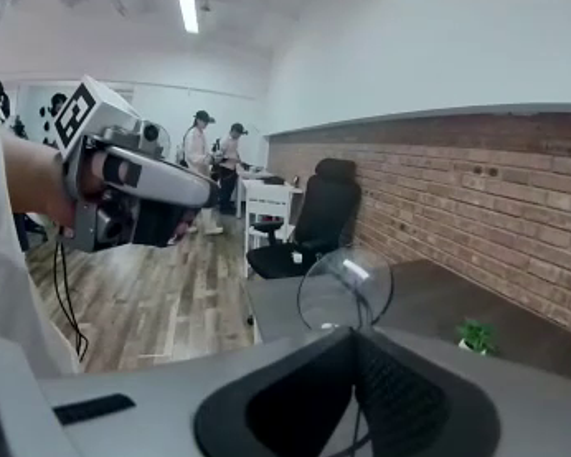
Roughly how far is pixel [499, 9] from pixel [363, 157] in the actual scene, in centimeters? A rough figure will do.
121
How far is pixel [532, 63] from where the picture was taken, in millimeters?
412
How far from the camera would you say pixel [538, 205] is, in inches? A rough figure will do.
21
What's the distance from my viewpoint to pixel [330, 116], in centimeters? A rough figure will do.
182
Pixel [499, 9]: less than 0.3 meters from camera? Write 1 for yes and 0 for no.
0
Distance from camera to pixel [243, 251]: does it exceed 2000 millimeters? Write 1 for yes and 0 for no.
1
